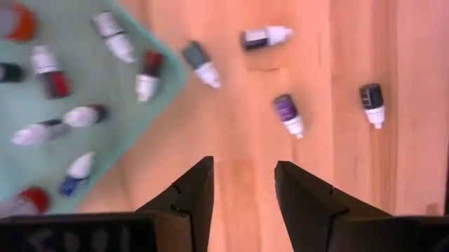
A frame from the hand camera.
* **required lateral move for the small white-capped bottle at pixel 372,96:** right
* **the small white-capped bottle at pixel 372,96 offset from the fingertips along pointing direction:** 133 millimeters
